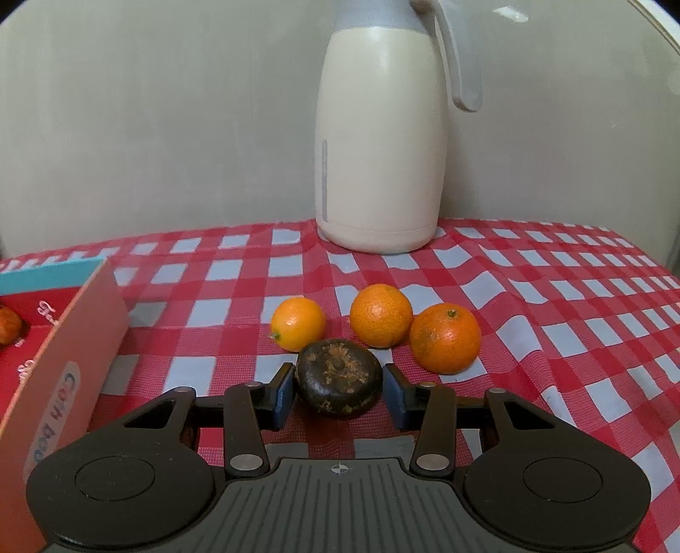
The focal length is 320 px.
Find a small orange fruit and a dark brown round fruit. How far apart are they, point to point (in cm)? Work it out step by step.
Small orange fruit: pixel (298, 321), depth ~ 17.8 cm
Dark brown round fruit: pixel (338, 377), depth ~ 12.6 cm
Difference in the image plane ~ 2.9 cm
Depth difference = 17.8 - 12.6 = 5.2 cm
Straight-line distance = sqrt(difference in the image plane**2 + depth difference**2) = sqrt(2.9**2 + 5.2**2) = 6.0 cm
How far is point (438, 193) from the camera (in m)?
0.288
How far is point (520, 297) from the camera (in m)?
0.229
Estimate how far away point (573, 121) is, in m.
0.347
